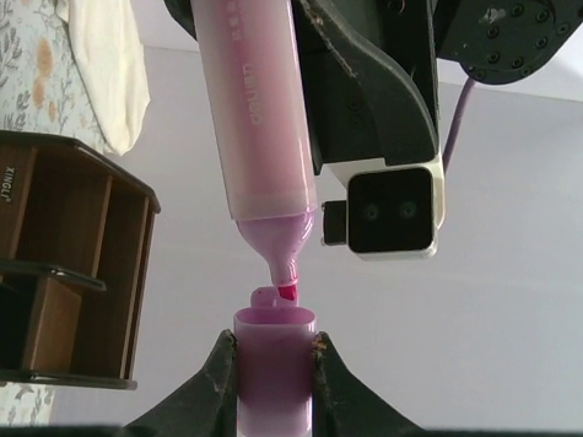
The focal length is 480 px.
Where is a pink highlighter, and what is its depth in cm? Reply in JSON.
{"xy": [242, 14], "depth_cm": 10.7}
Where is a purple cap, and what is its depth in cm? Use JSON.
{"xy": [275, 329], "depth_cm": 13.4}
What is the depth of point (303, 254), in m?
0.769
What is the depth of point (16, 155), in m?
0.367
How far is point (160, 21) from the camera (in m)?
0.804
